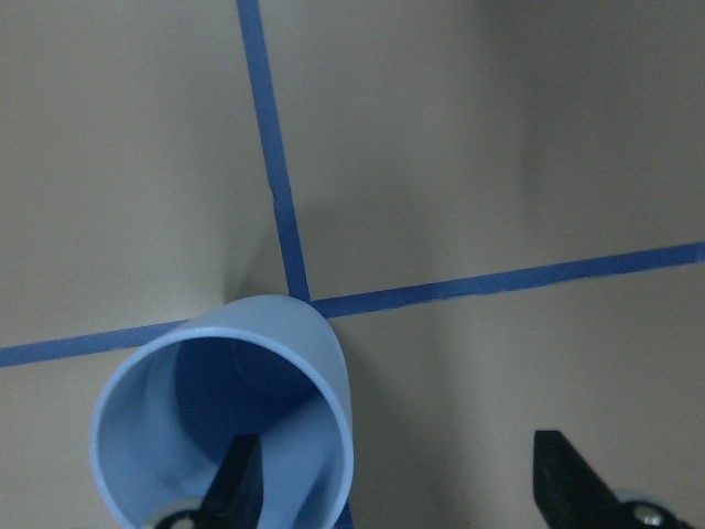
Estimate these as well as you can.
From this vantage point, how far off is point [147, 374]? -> 18.0 cm, roughly.
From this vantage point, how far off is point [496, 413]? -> 25.1 cm, roughly.
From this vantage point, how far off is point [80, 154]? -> 23.7 cm, roughly.
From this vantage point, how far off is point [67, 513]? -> 26.9 cm, roughly.
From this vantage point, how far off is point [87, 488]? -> 26.6 cm, roughly.
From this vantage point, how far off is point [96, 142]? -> 23.6 cm, roughly.
